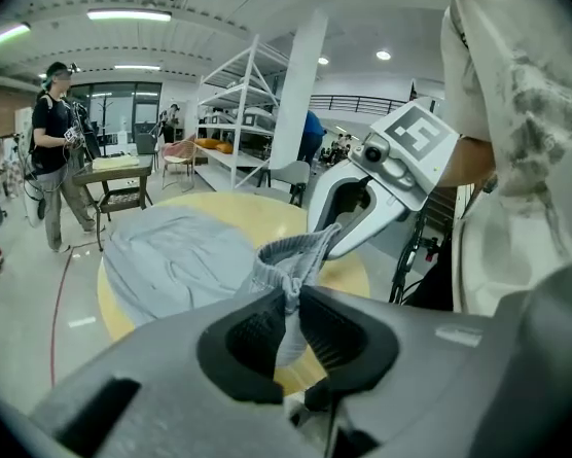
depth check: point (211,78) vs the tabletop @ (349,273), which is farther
point (211,78)
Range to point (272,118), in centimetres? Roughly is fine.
159 cm
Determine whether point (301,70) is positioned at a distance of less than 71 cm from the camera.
no
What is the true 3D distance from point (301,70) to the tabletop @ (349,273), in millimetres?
1958 mm
